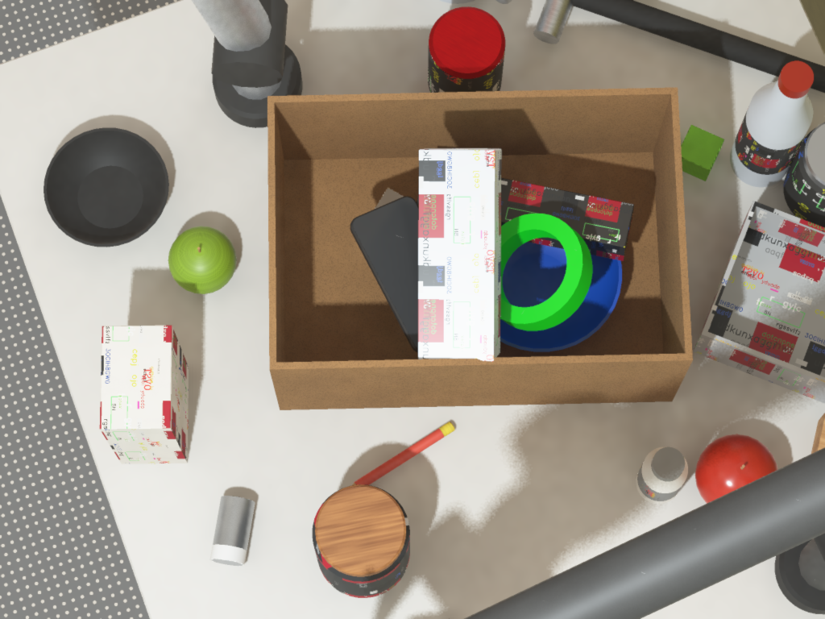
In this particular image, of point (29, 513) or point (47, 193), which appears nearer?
point (47, 193)

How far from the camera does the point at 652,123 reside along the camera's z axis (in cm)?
221.9

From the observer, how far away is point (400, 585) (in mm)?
2194

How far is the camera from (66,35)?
326.0 cm

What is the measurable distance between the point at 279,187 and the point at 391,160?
14.5cm

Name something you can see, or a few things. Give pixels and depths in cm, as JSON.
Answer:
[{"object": "can", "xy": [466, 51], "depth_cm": 221.5}, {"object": "box", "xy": [144, 394], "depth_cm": 207.3}]

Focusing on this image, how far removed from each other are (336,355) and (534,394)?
0.200 meters

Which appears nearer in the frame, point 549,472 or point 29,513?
point 549,472

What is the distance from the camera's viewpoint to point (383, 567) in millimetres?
2064

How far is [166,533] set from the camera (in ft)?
7.239

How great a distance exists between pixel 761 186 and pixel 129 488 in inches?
27.09

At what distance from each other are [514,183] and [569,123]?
79 millimetres

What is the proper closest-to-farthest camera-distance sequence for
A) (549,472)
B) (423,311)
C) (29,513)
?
(423,311) < (549,472) < (29,513)

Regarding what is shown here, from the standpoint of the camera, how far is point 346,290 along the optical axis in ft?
7.431

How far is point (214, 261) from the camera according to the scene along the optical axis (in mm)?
2216

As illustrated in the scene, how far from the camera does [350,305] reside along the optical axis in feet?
7.418

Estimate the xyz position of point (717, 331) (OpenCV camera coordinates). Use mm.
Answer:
(297, 22, 2254)

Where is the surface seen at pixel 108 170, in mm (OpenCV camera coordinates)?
(-302, -138, 2295)
